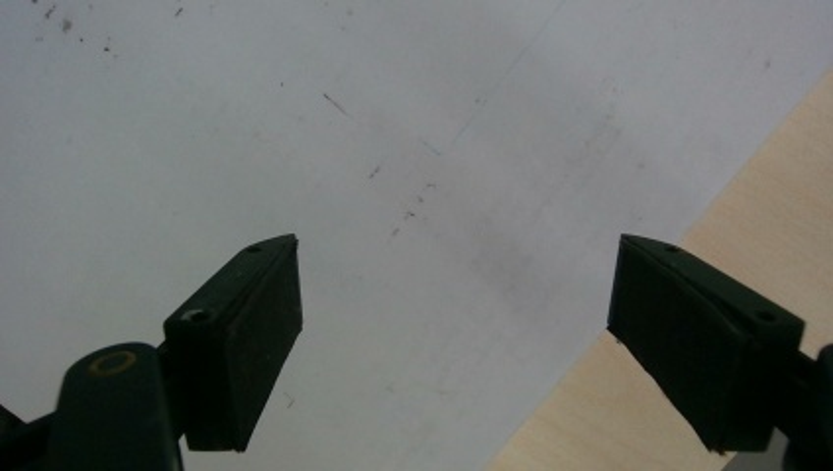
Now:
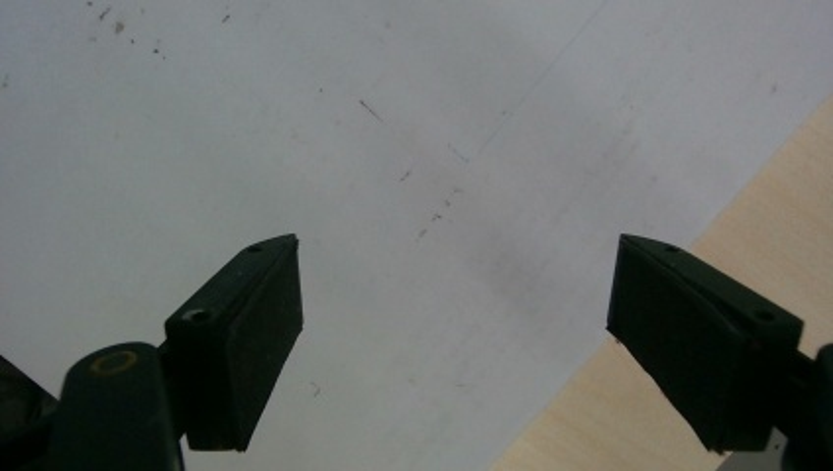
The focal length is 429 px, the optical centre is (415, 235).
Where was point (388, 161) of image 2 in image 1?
[356, 157]
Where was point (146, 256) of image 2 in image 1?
[106, 266]
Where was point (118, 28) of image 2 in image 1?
[66, 26]
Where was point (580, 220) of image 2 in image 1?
[563, 213]
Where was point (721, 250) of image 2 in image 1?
[717, 239]
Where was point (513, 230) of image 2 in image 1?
[492, 226]
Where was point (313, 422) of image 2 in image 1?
[288, 435]
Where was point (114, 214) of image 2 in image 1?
[72, 223]
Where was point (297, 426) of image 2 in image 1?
[272, 440]
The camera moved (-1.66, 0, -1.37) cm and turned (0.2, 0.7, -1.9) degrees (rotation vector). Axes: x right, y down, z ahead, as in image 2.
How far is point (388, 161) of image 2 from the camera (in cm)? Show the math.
In image 1: (356, 157)
Lens distortion: small
Corrected for the turn = (356, 157) rotated by (-0.2, -0.7, 1.9) degrees = (353, 156)
Shift in x = 353 - 388 = -35 px
Pixels from centre = 353 - 415 = -62 px
Depth = (focal length · move right - pixels from centre · move ahead) / shift = (429 · (-1.66) - (-62) · (-1.37)) / (-35) = (-712.14 - 84.94) / (-35) = -797.08 / (-35) = 22.8 cm
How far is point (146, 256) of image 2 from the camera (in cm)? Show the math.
In image 1: (106, 266)
Lens distortion: small
Corrected for the turn = (106, 266) rotated by (-0.2, -0.7, 1.9) degrees = (97, 257)
Shift in x = 97 - 146 = -49 px
Pixels from centre = 97 - 415 = -318 px
Depth = (focal length · move right - pixels from centre · move ahead) / shift = (429 · (-1.66) - (-318) · (-1.37)) / (-49) = (-712.14 - 435.66) / (-49) = -1147.8 / (-49) = 23.4 cm
